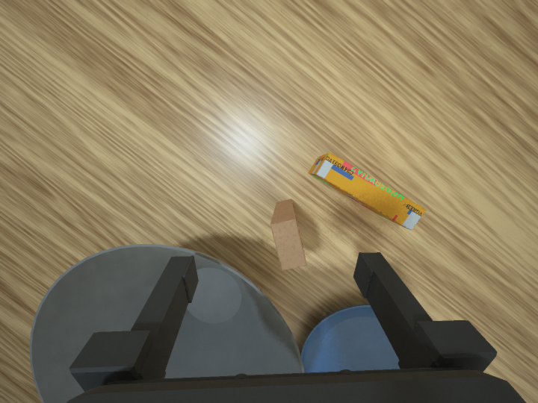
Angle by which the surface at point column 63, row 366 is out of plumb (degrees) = 25
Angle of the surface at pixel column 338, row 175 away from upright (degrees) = 90
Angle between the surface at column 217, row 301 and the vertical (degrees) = 90
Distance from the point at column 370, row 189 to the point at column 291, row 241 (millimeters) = 87
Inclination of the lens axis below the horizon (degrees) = 80
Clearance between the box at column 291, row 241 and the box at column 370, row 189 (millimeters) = 37
